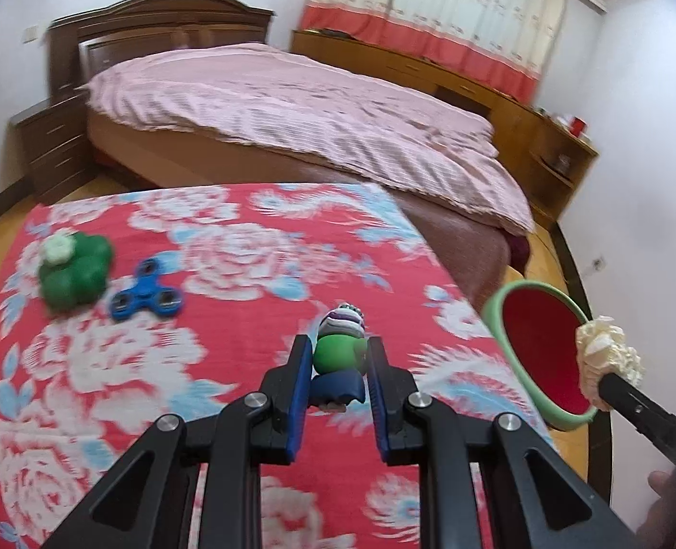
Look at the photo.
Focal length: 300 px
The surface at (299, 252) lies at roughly 310 millimetres from the camera.
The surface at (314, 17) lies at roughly 2317 millimetres from the camera.
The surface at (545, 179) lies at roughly 1963 millimetres from the camera.
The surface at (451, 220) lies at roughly 667 millimetres from the camera.
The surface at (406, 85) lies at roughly 2416 millimetres from the camera.
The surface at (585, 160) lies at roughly 1554 millimetres from the camera.
